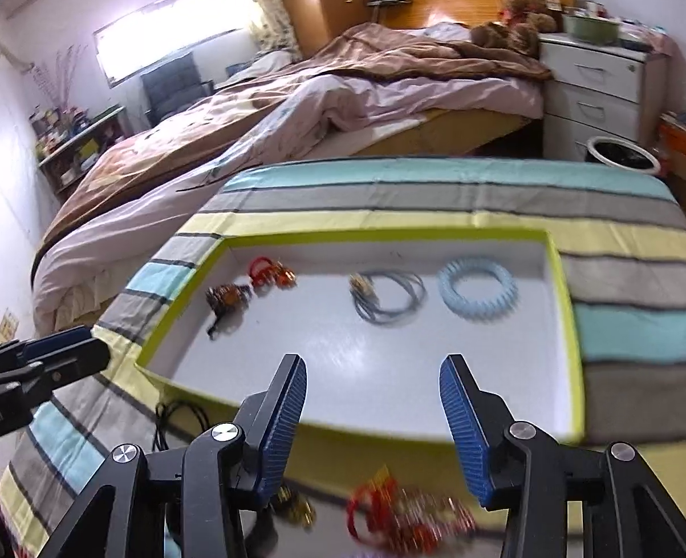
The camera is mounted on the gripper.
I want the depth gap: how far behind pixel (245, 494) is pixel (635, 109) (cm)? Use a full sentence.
Along the viewing axis, pixel (635, 109) lies beyond pixel (245, 494) by 64.1 cm.
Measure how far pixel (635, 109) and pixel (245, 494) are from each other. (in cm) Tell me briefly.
The Euclidean distance from pixel (635, 109) to pixel (245, 494) measures 125.6 cm.
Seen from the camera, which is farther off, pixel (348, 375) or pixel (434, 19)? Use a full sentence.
Of pixel (348, 375) and pixel (434, 19), the one sitting further away is pixel (434, 19).
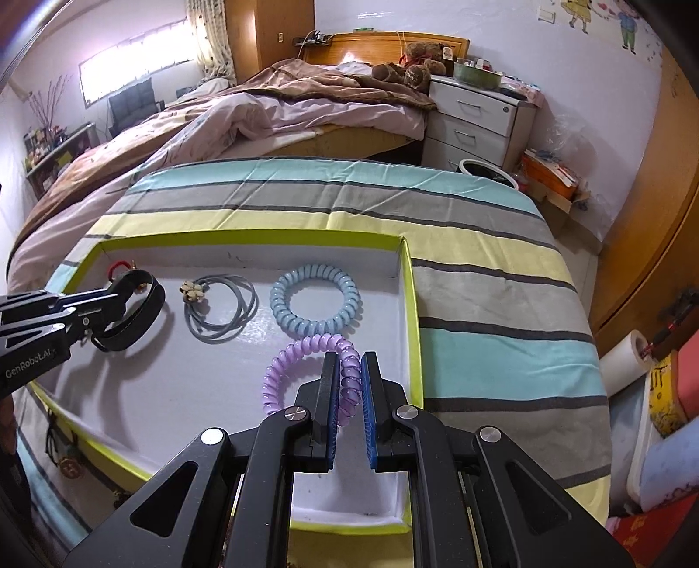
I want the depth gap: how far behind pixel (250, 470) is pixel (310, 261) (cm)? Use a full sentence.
Along the viewing axis, pixel (310, 261) lies beyond pixel (250, 470) by 12.2 cm.
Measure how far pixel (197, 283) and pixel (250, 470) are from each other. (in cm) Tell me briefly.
The Euclidean distance from pixel (197, 283) to pixel (250, 470) measures 15.7 cm.
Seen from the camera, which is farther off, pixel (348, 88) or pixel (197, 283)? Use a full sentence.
Of pixel (348, 88) and pixel (197, 283), the one sitting further away is pixel (348, 88).
